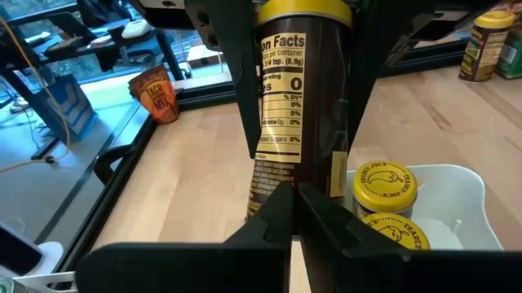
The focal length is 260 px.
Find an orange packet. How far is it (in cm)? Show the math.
Position in the image: (151, 85)
Endpoints: (145, 72), (166, 123)
Span in pixels = sqrt((166 - 145)**2 + (123 - 72)**2) = 55 px
Physical span ~ 11.3 cm
Distance = focal length * physical span / span in pixels = 260 * 11.3 / 55 = 53.4 cm
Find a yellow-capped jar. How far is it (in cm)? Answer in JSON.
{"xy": [385, 182], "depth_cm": 21.4}
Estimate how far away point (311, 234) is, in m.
0.080
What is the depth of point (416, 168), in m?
0.261
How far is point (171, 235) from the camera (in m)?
0.356
